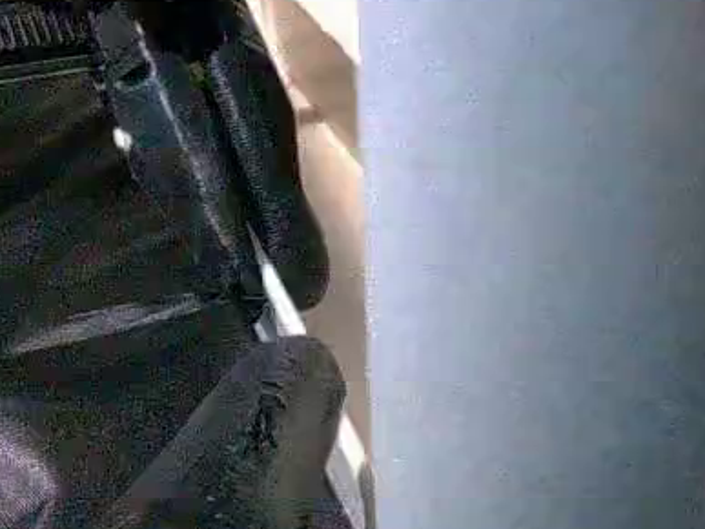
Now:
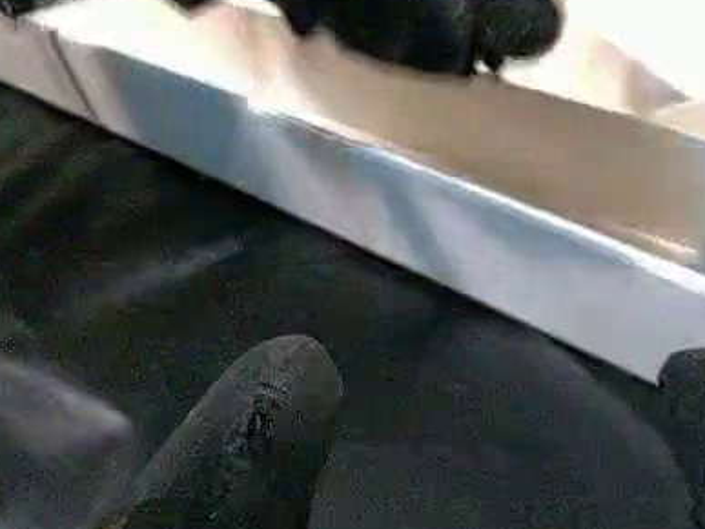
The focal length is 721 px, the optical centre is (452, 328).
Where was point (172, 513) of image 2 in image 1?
on the gripper
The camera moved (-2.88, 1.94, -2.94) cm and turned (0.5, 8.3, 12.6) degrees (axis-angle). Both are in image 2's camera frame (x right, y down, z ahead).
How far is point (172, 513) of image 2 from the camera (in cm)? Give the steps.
In image 1: it moves with the camera, so can't triangulate
Depth by eye ≈ 7.2 cm
